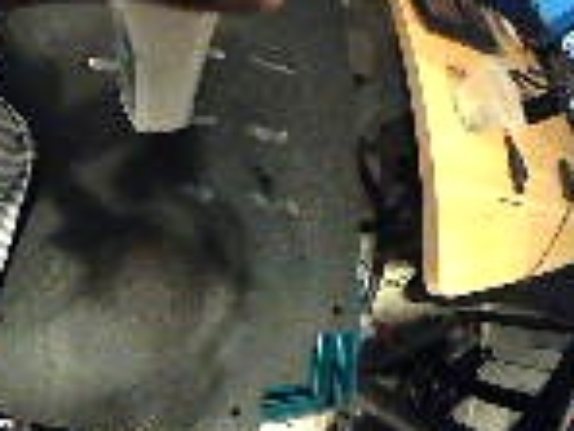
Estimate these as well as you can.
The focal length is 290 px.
Measured from the camera, the spot at pixel [471, 246] sits behind the spot at pixel [319, 188] by 4.9 inches.
From the viewpoint of this photo, the spot at pixel [13, 184] is 6.2 inches away.
The estimated depth of the spot at pixel [168, 289] from the camera is 8.6 inches.
Seen from the camera, of the spot at pixel [366, 5] and the spot at pixel [195, 285] the further one is the spot at pixel [366, 5].
The Euclidean distance from the spot at pixel [164, 145] to the spot at pixel [195, 285] measures 4.8 inches.
The Euclidean distance from the spot at pixel [13, 184] to the spot at pixel [366, 5] measures 41.7 inches.
